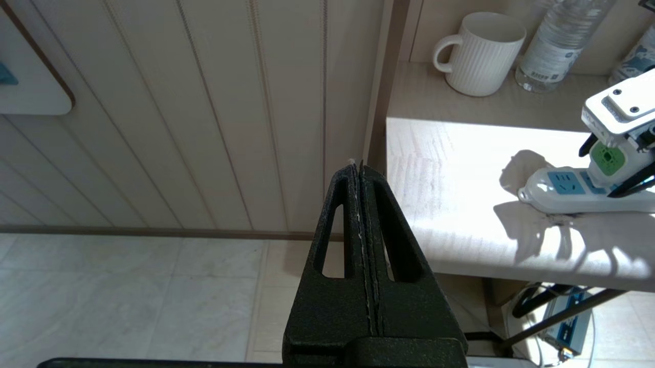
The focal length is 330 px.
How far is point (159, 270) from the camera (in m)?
1.126
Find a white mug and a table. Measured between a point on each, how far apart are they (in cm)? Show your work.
White mug: pixel (481, 53), depth ≈ 47.9 cm
Table: pixel (450, 168), depth ≈ 43.3 cm
Gap in the image plane ≈ 18.2 cm
Depth gap = 47.9 - 43.3 = 4.6 cm
Straight-line distance = √(gap in the image plane² + depth gap²) = √(18.2² + 4.6²) = 18.8 cm
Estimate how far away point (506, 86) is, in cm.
54.8
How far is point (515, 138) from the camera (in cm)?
47.0
